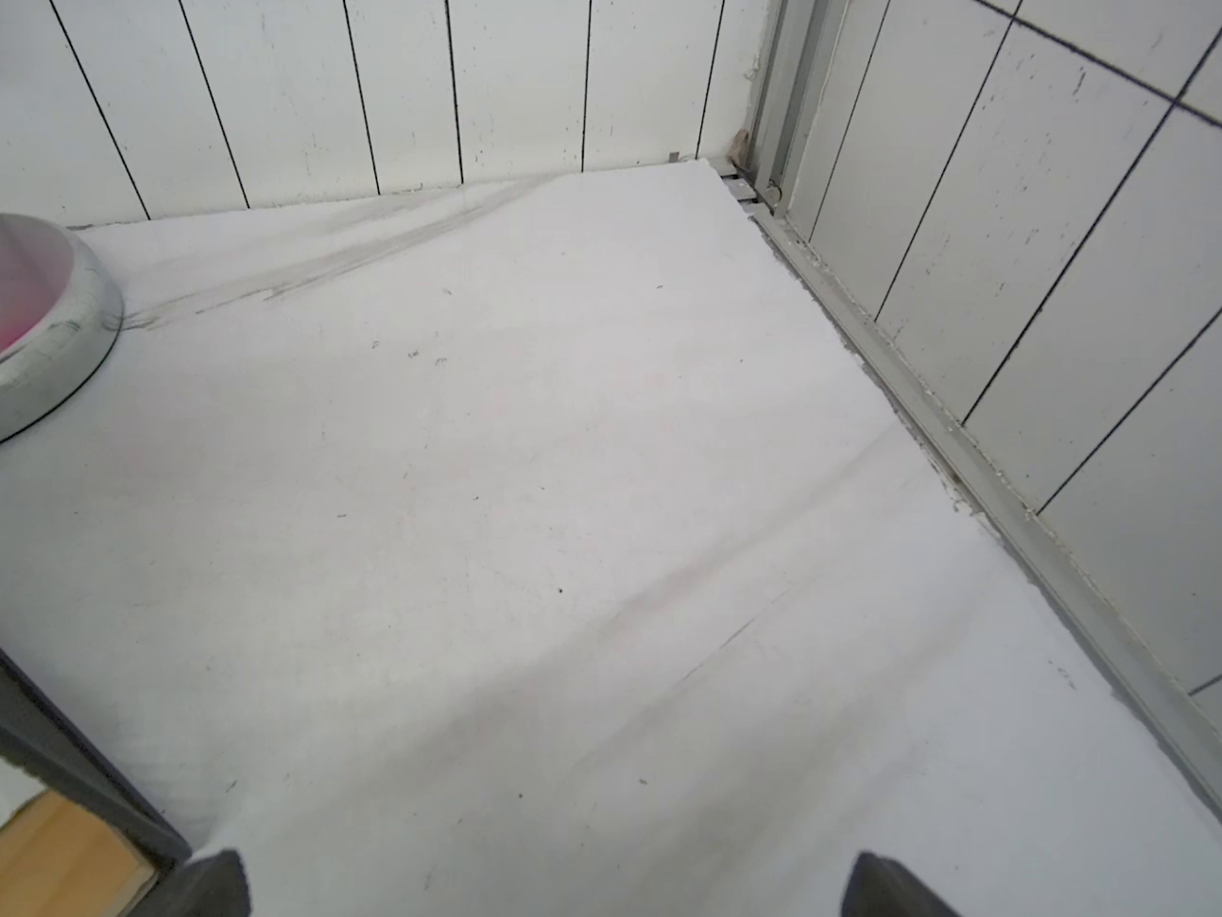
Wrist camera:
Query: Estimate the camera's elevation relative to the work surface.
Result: 17.0 centimetres
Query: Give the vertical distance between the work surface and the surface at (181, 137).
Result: 2.7 centimetres
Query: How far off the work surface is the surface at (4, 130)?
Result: 3.4 centimetres
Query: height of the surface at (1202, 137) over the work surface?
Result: 9.0 centimetres
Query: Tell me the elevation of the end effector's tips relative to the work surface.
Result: 6.4 centimetres
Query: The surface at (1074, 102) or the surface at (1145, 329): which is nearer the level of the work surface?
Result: the surface at (1145, 329)
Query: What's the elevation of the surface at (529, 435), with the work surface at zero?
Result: 0.0 centimetres
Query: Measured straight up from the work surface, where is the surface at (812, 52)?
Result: 5.5 centimetres
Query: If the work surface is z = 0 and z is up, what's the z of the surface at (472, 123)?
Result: 2.4 centimetres
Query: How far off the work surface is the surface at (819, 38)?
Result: 6.1 centimetres
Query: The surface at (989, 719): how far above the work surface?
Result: 0.0 centimetres
